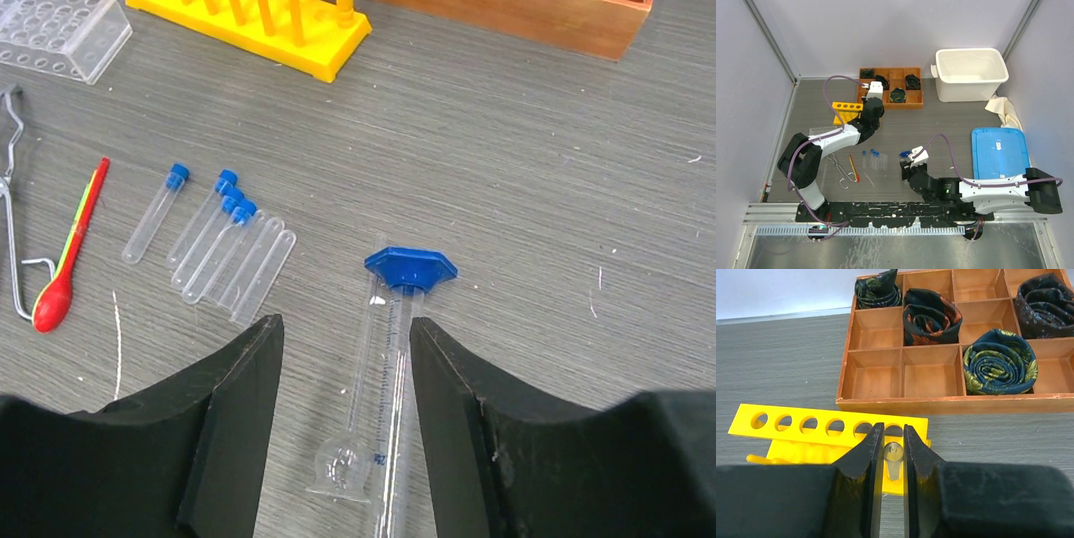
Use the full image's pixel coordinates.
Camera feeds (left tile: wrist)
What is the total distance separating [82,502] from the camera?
46 millimetres

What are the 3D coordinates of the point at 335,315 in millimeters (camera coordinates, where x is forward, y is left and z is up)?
(292, 11, -27)

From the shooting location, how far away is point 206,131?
362 millimetres

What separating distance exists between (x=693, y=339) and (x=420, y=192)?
0.664 feet

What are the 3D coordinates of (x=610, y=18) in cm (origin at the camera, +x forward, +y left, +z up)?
(35.1, -21.0, 20.6)

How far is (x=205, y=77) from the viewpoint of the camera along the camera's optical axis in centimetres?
38.9

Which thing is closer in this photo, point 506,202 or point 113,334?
point 113,334

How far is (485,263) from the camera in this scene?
305 mm

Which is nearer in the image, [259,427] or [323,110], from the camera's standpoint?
[259,427]

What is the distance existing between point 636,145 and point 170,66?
403mm

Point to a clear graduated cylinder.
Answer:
(398, 368)

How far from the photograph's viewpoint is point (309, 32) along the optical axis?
0.388 metres

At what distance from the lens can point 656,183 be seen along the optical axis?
0.327 m

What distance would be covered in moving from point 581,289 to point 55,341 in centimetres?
35.5

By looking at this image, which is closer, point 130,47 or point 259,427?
point 259,427

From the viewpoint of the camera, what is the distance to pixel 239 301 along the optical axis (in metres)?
0.297

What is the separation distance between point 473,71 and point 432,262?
0.724ft

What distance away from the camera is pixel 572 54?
38.6 cm
